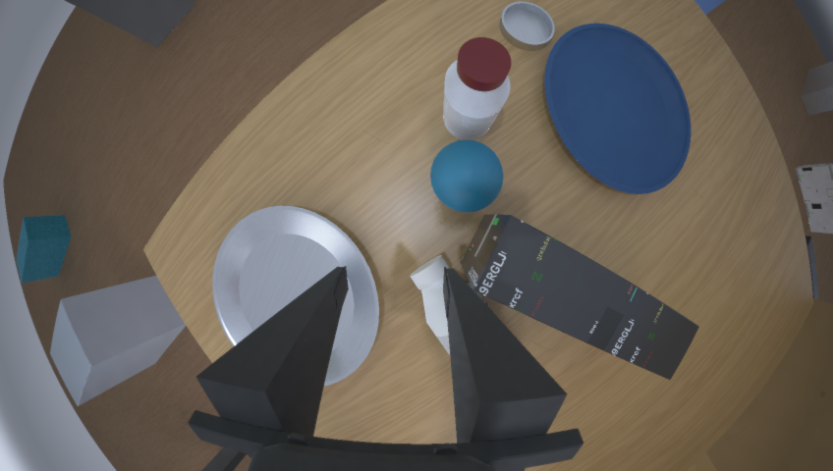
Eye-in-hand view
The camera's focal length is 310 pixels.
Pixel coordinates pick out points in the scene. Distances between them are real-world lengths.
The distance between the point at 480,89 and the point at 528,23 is 16.9 centimetres.
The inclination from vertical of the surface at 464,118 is 0°.
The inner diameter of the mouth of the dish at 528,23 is 4.9 centimetres.
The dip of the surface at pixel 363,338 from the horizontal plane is 29°.
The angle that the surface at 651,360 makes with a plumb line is 90°.
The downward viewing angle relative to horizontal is 84°.
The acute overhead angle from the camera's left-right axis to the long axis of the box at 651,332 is 26°.
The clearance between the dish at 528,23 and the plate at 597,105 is 0.6 centimetres.
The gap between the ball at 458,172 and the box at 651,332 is 0.6 centimetres.
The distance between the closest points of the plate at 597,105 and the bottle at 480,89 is 4.9 centimetres.
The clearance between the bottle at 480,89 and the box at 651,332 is 6.6 centimetres.
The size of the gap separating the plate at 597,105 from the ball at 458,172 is 6.5 centimetres.
